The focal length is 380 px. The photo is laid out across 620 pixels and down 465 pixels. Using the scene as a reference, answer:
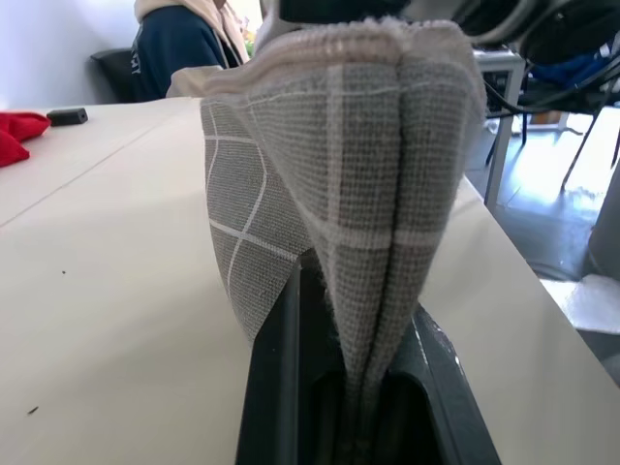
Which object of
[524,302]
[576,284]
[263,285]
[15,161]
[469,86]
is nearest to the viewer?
[469,86]

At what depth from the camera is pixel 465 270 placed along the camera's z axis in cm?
23.3

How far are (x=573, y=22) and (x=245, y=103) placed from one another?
24.9cm

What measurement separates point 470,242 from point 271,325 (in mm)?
227

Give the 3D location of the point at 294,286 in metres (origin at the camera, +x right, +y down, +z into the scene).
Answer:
(-0.003, 0.010, 0.072)

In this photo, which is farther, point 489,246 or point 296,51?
point 489,246

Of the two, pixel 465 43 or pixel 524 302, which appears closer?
pixel 465 43

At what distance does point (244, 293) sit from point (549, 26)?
0.845ft

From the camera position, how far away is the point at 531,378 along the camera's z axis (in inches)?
6.39

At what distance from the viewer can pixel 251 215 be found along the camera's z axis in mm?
117

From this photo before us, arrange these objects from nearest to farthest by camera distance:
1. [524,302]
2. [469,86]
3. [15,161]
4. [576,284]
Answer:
[469,86] < [524,302] < [15,161] < [576,284]

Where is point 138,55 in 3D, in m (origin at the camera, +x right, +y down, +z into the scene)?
(-0.447, -0.467, 0.986)

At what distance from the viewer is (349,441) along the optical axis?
0.202 ft

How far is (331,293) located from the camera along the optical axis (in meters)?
0.061

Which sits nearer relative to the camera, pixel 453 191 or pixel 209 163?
pixel 453 191

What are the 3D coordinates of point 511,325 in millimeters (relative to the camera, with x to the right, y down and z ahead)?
(102, 46, 190)

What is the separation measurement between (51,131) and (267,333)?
723 mm

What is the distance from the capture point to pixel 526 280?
219 millimetres

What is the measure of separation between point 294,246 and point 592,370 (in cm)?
15.0

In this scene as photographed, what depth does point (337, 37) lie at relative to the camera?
0.182ft

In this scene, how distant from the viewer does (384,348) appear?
0.194ft

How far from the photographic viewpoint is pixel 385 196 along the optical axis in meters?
0.056

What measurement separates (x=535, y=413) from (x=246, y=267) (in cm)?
12.7
